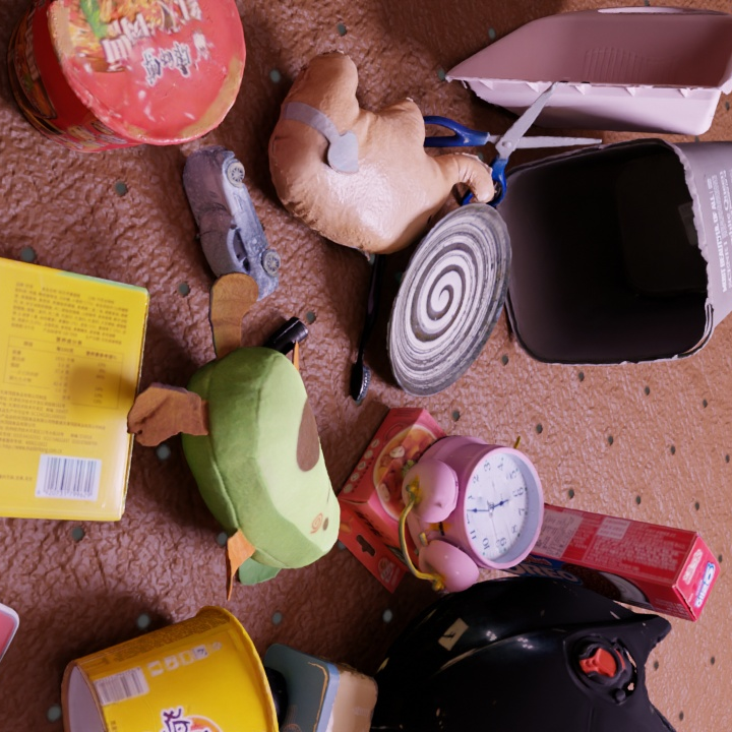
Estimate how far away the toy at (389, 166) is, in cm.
77.3
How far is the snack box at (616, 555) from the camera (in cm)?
83.2
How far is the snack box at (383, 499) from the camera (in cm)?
81.6
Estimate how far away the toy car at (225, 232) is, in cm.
69.9
